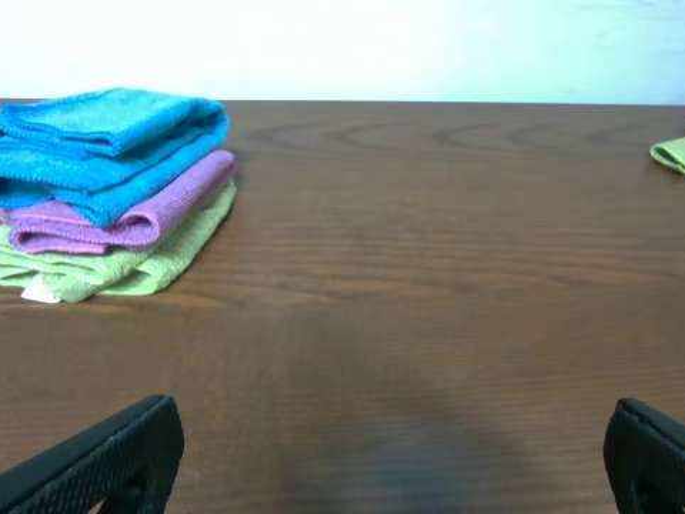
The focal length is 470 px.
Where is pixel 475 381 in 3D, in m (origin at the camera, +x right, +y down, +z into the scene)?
(0.081, 0.075, 0.272)

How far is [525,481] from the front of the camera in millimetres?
226

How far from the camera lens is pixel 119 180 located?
302mm

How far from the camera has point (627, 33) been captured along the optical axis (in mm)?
563

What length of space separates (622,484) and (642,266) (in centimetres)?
33.0

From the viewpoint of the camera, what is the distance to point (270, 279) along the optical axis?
341mm

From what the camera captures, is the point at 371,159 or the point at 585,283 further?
the point at 371,159

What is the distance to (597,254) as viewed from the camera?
362mm

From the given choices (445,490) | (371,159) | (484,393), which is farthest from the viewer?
(371,159)

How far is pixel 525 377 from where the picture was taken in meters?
0.274

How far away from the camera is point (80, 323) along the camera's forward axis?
310 mm

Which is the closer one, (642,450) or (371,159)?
(642,450)

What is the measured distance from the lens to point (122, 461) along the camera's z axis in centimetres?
8.0

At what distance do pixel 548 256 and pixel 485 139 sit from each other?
0.672ft

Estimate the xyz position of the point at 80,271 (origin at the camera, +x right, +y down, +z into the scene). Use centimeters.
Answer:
(-16.3, 0.9, 30.7)

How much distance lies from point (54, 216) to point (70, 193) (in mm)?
17

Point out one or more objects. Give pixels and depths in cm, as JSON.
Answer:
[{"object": "folded purple cloth", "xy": [130, 216], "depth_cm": 29.4}, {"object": "folded lime-green cloth", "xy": [103, 264], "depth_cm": 30.6}]

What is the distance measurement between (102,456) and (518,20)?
0.630 m
